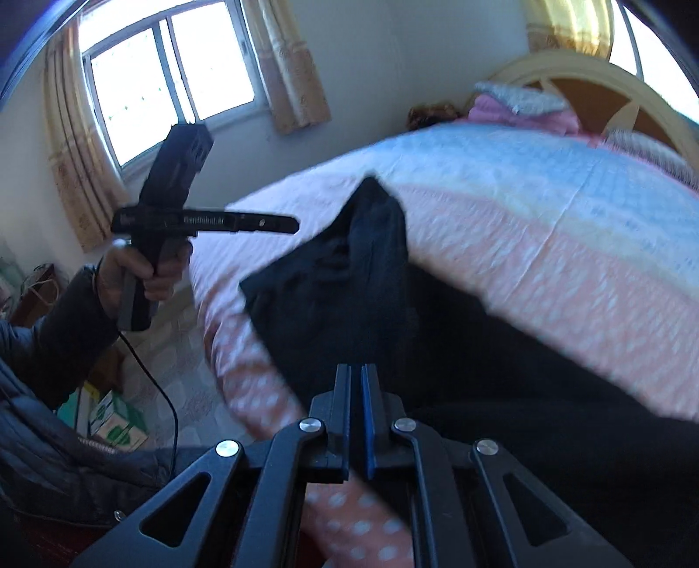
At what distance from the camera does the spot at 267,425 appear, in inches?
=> about 7.7 inches
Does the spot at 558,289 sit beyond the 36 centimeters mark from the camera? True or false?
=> false
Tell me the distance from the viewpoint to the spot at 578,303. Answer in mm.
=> about 196 millimeters
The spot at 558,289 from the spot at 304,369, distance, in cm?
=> about 26.2 centimeters
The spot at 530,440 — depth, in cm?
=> about 11.5 centimeters
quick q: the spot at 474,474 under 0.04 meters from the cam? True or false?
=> false
